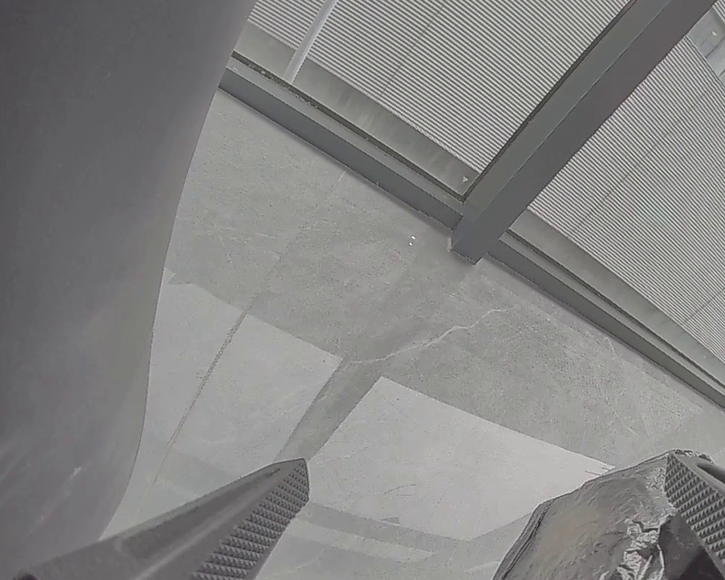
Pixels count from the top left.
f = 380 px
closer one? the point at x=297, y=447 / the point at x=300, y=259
point at x=297, y=447
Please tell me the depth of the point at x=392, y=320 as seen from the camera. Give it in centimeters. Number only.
53.5
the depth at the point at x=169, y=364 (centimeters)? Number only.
35.1
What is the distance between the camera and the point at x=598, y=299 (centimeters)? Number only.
88.8
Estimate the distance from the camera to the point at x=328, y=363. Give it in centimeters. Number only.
43.7
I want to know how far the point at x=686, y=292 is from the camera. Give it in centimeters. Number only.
82.7
